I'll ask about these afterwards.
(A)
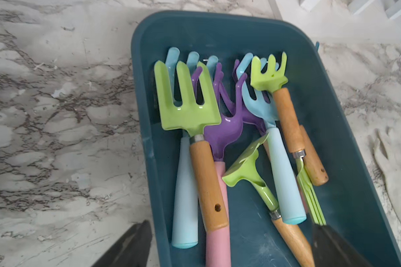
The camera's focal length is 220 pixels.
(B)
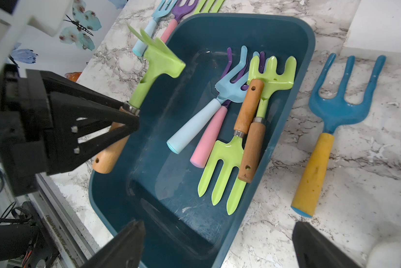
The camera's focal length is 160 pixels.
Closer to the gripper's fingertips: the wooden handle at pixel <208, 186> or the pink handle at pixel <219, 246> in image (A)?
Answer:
The wooden handle.
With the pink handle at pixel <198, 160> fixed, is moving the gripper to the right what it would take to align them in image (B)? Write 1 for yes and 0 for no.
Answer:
0
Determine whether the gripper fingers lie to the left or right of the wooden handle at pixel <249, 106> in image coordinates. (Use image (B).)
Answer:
Left.
